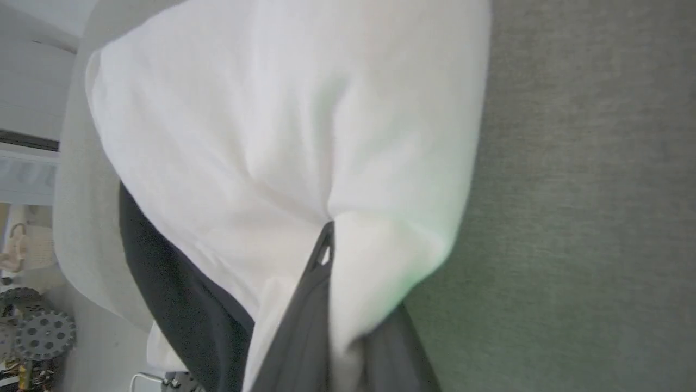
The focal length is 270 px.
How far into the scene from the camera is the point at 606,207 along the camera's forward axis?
0.10m

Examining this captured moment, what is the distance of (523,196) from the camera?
10.8cm

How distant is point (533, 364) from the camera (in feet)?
0.35

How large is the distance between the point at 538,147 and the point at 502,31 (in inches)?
2.15

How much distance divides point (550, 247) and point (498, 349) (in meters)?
0.05

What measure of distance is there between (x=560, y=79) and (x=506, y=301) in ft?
0.30

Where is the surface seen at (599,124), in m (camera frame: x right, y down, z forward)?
(0.097, -0.028, 0.099)

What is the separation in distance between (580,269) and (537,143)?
0.168 feet

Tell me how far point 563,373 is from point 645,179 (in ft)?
0.26

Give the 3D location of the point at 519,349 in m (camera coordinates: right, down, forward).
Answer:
(0.071, 0.063, 0.108)

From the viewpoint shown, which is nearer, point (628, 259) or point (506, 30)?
point (628, 259)

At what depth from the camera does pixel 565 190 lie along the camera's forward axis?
0.10 m

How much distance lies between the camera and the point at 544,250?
105 mm

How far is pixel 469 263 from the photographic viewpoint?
0.380 ft

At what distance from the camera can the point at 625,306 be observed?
0.307ft

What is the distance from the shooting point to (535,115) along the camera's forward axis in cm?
10.8

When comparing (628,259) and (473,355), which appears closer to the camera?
(628,259)

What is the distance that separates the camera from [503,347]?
11.1 cm

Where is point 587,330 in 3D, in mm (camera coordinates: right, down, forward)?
(92, 51, 98)

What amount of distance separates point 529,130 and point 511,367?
3.88 inches
